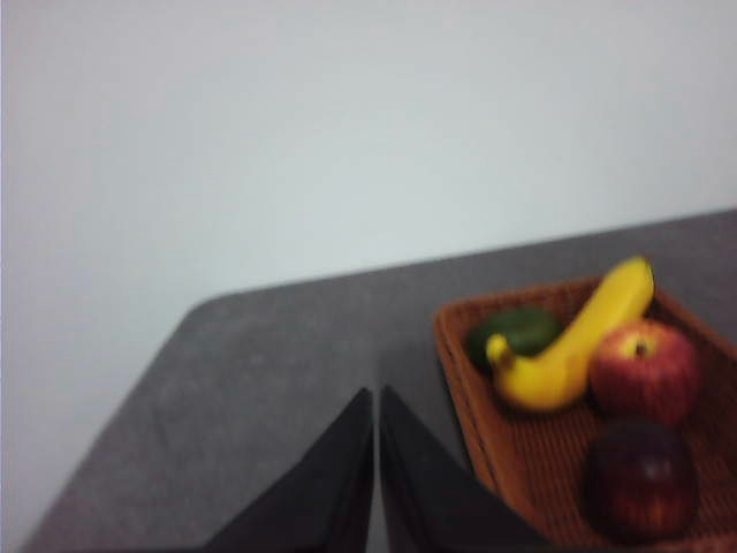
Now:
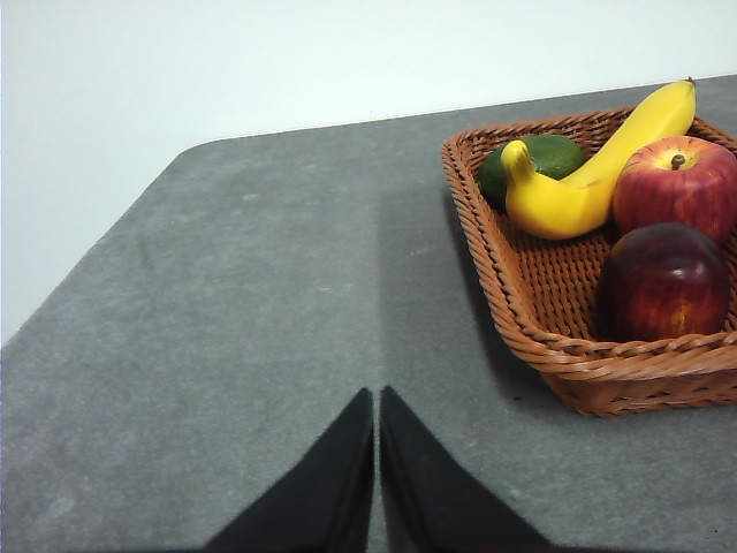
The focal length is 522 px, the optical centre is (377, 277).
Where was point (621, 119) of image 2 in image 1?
[589, 290]
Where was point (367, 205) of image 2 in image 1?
[368, 367]
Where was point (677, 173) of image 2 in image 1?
[641, 362]
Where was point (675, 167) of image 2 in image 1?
[639, 356]
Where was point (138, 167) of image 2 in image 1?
[149, 322]
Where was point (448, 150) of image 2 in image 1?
[438, 322]
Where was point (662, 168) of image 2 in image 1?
[628, 357]
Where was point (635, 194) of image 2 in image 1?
[607, 378]
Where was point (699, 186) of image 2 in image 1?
[661, 374]
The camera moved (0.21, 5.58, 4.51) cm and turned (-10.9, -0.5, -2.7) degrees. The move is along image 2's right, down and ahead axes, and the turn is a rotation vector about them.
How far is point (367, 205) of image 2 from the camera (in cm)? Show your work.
Same point in image 1: (368, 367)
Lens distortion: small
With the camera's turn undone = (368, 367) rotated by (10.9, 0.5, 2.7) degrees = (371, 266)
Disparity in y = 266 - 205 = 61 px
Pixels from centre = 266 - 277 = -11 px
Depth = (focal length * move down - pixels from centre * move ahead) / disparity = (522 * 5.58 - (-11) * 4.51) / 61 = (2912.76 - (-49.61)) / 61 = 2962.37 / 61 = 48.6 cm
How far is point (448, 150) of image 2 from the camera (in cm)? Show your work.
Same point in image 1: (438, 322)
Lens distortion: small
With the camera's turn undone = (438, 322) rotated by (10.9, 0.5, 2.7) degrees = (443, 225)
Disparity in y = 225 - 150 = 75 px
Pixels from centre = 225 - 277 = -52 px
Depth = (focal length * move down - pixels from centre * move ahead) / disparity = (522 * 5.58 - (-52) * 4.51) / 75 = (2912.76 - (-234.52)) / 75 = 3147.28 / 75 = 42.0 cm
